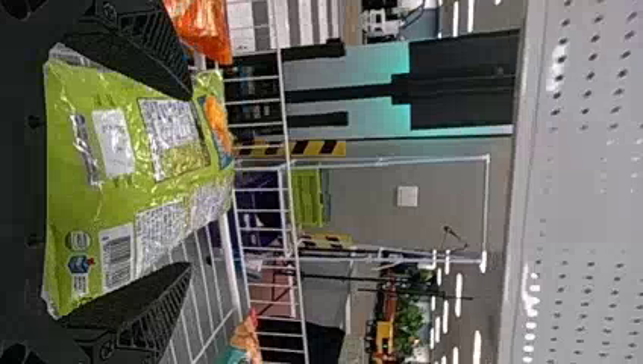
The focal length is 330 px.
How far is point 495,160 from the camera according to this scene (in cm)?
187.7

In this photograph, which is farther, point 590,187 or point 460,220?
point 460,220

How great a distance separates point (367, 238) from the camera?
84.55 inches

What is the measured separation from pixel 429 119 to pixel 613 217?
99.2 centimetres

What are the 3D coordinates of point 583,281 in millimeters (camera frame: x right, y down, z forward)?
(280, 108, 349)

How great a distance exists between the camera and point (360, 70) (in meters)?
2.10

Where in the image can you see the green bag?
[122,175]

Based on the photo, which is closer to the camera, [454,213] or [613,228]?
[613,228]

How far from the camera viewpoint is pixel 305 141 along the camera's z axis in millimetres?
2135

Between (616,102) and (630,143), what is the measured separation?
4.2cm

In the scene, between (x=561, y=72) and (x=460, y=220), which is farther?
(x=460, y=220)

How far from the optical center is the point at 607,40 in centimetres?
29.0

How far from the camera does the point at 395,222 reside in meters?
2.08

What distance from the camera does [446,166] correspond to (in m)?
1.94

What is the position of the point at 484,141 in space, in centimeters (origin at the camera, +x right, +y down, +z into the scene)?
(93.3, -22.3, 187.4)

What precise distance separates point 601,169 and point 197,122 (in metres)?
0.39

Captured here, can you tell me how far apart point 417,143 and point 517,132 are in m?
1.68

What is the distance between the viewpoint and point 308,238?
2235 millimetres
